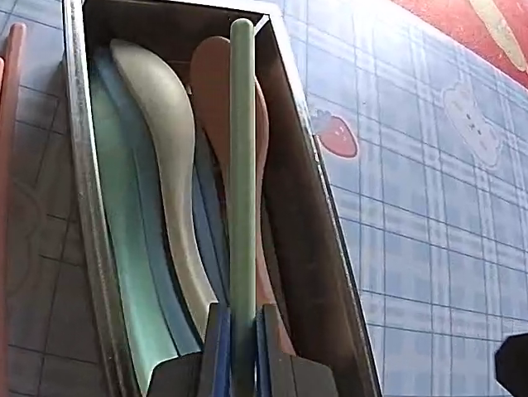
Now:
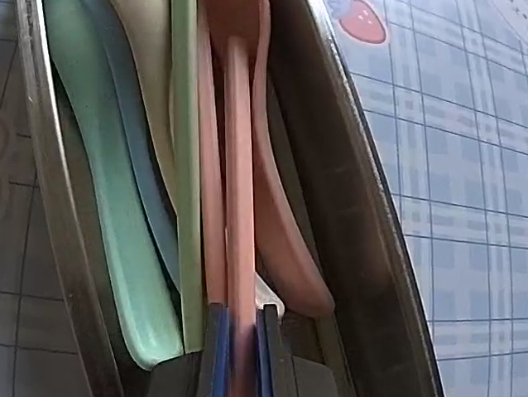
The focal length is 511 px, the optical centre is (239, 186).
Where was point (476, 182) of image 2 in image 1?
[425, 280]
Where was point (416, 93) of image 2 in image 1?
[379, 202]
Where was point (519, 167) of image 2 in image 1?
[464, 267]
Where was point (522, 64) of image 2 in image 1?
[473, 175]
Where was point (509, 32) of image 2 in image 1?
[463, 147]
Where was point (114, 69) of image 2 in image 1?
[139, 169]
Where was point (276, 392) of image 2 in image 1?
on the gripper
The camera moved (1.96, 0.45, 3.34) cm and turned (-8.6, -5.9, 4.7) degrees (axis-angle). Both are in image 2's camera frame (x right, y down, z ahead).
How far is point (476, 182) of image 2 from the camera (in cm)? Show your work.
Match in image 1: (425, 280)
Lens distortion: too large to triangulate
Depth ~ 21.7 cm
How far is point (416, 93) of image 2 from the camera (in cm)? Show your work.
Match in image 1: (379, 202)
Lens distortion: too large to triangulate
Depth ~ 21.8 cm
